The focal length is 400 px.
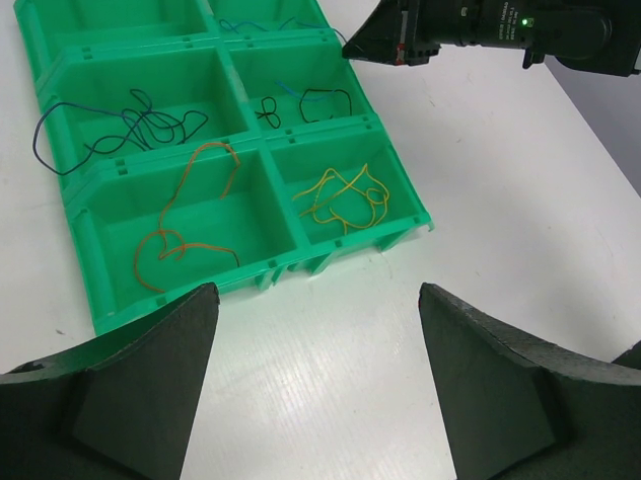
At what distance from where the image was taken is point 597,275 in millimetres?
538

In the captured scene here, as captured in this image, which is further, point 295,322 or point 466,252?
point 466,252

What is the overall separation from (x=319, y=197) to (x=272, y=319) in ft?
0.487

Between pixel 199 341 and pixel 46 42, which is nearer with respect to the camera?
pixel 199 341

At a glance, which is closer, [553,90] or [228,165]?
[228,165]

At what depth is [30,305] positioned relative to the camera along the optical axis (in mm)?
334

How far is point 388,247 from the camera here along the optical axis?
44.8 centimetres

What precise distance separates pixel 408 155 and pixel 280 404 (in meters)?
0.343

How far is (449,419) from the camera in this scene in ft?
0.381

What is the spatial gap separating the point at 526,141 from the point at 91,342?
0.655 meters

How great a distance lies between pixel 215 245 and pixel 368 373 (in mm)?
199

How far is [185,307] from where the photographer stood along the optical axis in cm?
11.6

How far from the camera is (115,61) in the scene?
0.367m

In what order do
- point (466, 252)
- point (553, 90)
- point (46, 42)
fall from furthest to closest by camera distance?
point (553, 90) > point (466, 252) > point (46, 42)

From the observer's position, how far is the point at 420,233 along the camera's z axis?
1.574 ft

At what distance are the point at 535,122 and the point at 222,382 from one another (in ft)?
1.965

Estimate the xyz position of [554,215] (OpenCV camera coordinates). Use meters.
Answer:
(0.331, -0.035, 0.559)

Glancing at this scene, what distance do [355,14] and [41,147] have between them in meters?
0.464

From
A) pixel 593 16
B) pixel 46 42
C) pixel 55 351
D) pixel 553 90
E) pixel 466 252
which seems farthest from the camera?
pixel 553 90

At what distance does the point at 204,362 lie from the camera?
13.2 centimetres

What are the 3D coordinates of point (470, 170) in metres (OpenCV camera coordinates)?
(0.205, -0.095, 0.545)

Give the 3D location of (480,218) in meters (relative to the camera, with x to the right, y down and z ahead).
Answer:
(0.208, -0.028, 0.516)

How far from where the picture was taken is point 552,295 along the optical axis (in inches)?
19.74
